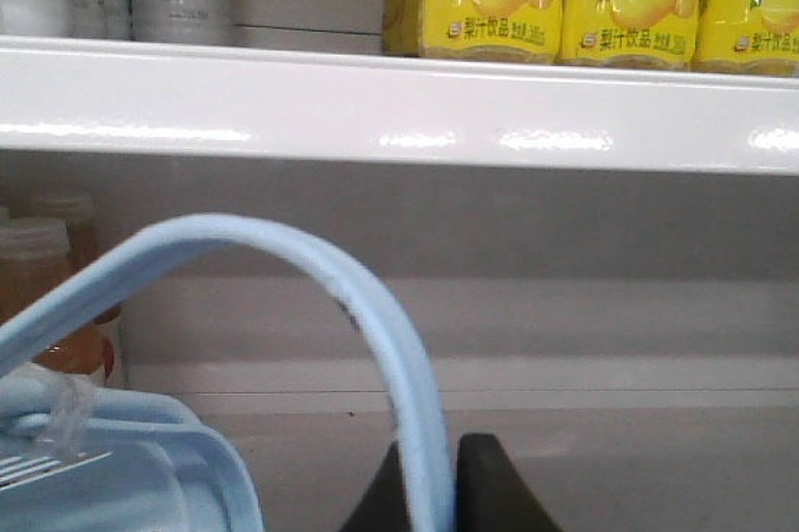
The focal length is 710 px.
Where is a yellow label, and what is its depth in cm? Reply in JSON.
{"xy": [613, 25], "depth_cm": 30.5}
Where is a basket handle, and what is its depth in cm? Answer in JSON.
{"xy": [162, 247], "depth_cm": 12.6}
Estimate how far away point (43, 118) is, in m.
0.225
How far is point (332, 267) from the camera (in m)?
0.110
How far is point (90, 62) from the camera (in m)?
0.219
